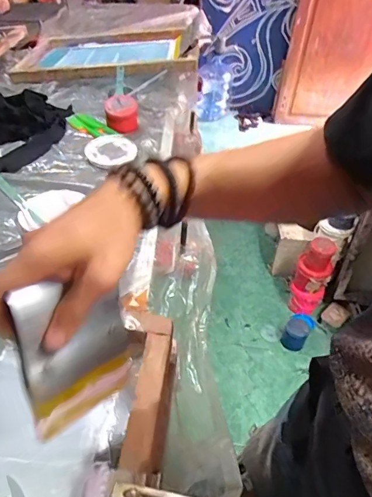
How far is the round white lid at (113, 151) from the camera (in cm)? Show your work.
Opposite edges: (86, 158), (134, 143)
Physical size ~ 13.2 cm
Size in the image = sqrt((134 - 86)**2 + (158 - 143)**2) = 50 px
Focal length ~ 410 px
Distance from the camera = focal length * physical size / size in the image = 410 * 13.2 / 50 = 108.2 cm
